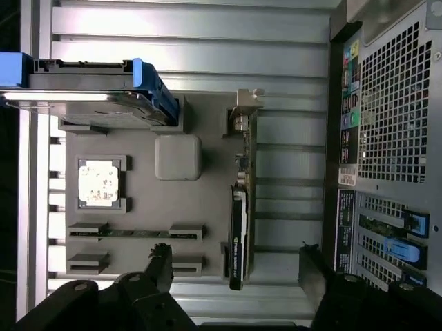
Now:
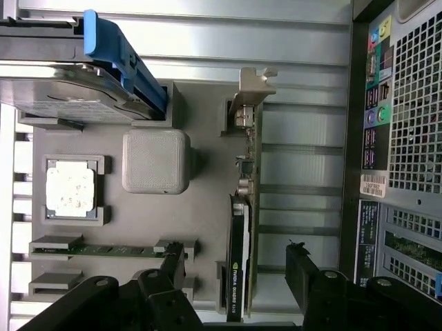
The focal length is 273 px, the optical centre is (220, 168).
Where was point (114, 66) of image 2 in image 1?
[149, 92]
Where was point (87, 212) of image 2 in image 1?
[112, 202]
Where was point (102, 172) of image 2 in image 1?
[125, 169]
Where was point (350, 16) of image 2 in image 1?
[328, 37]
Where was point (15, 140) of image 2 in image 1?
[50, 143]
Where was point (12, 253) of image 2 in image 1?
[48, 238]
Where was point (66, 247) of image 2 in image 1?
[97, 231]
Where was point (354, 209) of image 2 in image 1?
[334, 197]
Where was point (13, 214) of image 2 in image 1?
[48, 205]
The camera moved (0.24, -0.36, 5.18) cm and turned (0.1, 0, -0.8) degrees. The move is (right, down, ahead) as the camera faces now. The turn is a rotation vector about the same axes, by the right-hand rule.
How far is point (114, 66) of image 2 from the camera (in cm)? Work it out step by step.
Match in image 1: (149, 92)
Lens distortion: small
Without the rotation = (149, 92) rotated by (-0.1, 0, 0.8) degrees = (150, 92)
Parallax in x = 150 - 114 = 36 px
Pixels from centre = 150 - 220 = -70 px
Depth = (focal length * move right - pixels from centre * move ahead) / parallax = (273 * 0.24 - (-70) * 5.18) / 36 = (65.52 - (-362.6)) / 36 = 428.12 / 36 = 11.9 cm
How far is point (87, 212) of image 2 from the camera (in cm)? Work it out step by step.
Match in image 1: (112, 202)
Lens distortion: small
Without the rotation = (112, 202) rotated by (-0.1, 0, 0.8) degrees = (112, 201)
Parallax in x = 112 - 87 = 25 px
Pixels from centre = 112 - 220 = -108 px
Depth = (focal length * move right - pixels from centre * move ahead) / parallax = (273 * 0.24 - (-108) * 5.18) / 25 = (65.52 - (-559.44)) / 25 = 624.96 / 25 = 25.0 cm
